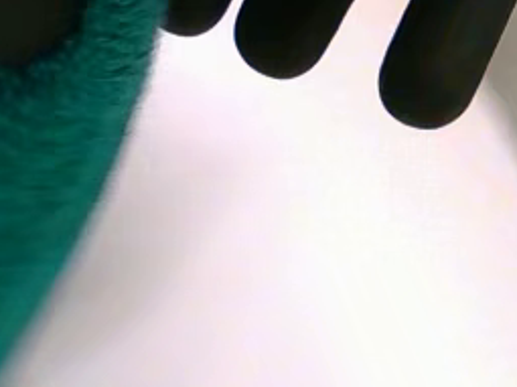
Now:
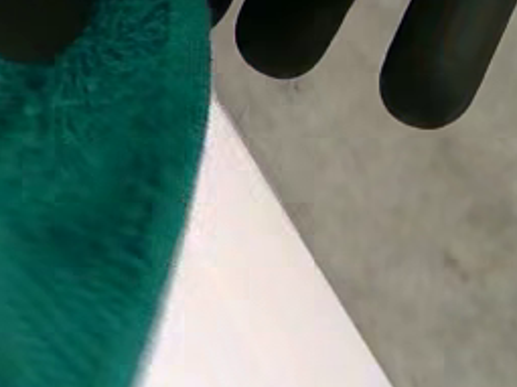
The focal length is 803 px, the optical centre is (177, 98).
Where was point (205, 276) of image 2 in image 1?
[465, 256]
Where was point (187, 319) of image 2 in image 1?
[449, 304]
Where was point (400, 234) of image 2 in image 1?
out of view
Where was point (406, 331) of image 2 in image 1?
out of view
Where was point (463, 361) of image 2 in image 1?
out of view
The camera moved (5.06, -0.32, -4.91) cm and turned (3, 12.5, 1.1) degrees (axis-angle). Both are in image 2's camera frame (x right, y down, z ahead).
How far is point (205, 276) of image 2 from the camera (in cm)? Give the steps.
Same point in image 1: (465, 256)
Lens distortion: small
Without the rotation = (465, 256) rotated by (-3, -12.5, -1.1) degrees = (284, 287)
Parallax in x = 284 − 205 = 79 px
Pixels from centre = 284 − 177 = 107 px
Depth = (focal length × move right − pixels from centre × move ahead) / parallax = (803 × 5.06 − 107 × (-4.91)) / 79 = (4063.18 − (-525.37)) / 79 = 4588.55 / 79 = 58.1 cm
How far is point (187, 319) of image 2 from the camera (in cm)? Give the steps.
Same point in image 1: (449, 304)
Lens distortion: small
Without the rotation = (449, 304) rotated by (-3, -12.5, -1.1) degrees = (271, 335)
Parallax in x = 271 − 187 = 84 px
Pixels from centre = 271 − 177 = 94 px
Depth = (focal length × move right − pixels from centre × move ahead) / parallax = (803 × 5.06 − 94 × (-4.91)) / 84 = (4063.18 − (-461.54)) / 84 = 4524.72 / 84 = 53.9 cm
